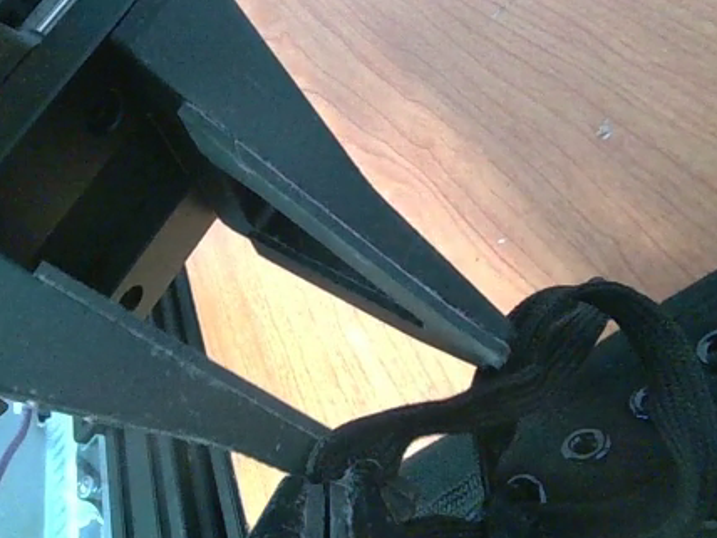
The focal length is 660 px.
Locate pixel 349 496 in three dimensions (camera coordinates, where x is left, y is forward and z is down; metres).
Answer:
(0.001, 0.081, 0.028)

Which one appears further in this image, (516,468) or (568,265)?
(568,265)

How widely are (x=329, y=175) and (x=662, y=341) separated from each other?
2.80 inches

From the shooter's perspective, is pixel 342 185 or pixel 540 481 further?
pixel 540 481

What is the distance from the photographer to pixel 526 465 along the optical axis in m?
0.138

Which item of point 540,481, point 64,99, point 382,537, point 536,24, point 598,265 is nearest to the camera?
point 382,537

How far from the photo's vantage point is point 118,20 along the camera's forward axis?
0.100 m

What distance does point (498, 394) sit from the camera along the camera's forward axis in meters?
0.116

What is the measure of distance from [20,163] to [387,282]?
0.058 m

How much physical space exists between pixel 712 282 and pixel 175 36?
12.2 cm

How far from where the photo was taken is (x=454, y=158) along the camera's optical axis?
271mm

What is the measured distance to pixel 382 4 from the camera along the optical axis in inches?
13.90

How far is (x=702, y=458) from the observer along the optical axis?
117mm

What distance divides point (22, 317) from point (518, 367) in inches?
3.31

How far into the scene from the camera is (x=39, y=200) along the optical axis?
97 millimetres

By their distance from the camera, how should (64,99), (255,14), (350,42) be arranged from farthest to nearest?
1. (255,14)
2. (350,42)
3. (64,99)

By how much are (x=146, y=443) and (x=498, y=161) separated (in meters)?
0.237

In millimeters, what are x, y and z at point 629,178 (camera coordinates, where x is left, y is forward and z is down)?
(-86, 213, -29)

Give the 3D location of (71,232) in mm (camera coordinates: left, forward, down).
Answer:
(47, 105, -6)

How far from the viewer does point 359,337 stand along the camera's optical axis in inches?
10.59

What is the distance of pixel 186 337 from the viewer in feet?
1.194

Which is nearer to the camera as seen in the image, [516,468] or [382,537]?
[382,537]

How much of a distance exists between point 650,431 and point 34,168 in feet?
0.393
